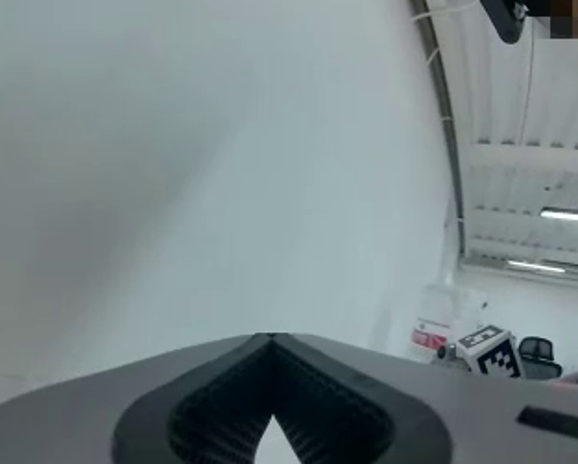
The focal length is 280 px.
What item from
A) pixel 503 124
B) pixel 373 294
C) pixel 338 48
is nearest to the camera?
pixel 338 48

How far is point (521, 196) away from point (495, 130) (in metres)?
1.636

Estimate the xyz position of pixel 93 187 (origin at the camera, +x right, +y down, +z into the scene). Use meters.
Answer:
(-0.235, -0.049, 0.288)

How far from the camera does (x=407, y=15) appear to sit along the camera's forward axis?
121.6 centimetres

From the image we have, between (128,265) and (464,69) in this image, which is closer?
(128,265)

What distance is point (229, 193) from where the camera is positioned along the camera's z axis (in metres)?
0.466

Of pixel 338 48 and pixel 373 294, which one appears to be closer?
pixel 338 48

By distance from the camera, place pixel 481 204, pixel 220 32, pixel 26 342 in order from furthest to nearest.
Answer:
pixel 481 204, pixel 220 32, pixel 26 342

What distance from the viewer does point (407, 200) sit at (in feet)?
4.623

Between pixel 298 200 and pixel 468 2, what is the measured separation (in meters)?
1.631

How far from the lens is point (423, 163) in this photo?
1.678 meters

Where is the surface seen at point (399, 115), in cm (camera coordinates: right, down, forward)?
(51.9, -52.9, 117.9)

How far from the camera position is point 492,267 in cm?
570.7

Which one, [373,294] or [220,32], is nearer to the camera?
[220,32]

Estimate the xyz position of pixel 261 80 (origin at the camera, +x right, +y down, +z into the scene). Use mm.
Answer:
(-50, -285, 476)

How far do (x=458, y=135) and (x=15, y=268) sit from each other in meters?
2.933

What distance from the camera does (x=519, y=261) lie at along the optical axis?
17.044 ft

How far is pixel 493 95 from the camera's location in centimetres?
187.1

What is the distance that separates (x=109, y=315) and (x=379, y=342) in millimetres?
1343

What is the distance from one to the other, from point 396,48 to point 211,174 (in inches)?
46.20

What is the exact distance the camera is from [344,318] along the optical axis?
3.088 feet

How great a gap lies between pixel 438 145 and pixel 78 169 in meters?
2.489

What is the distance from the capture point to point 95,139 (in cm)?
27.7
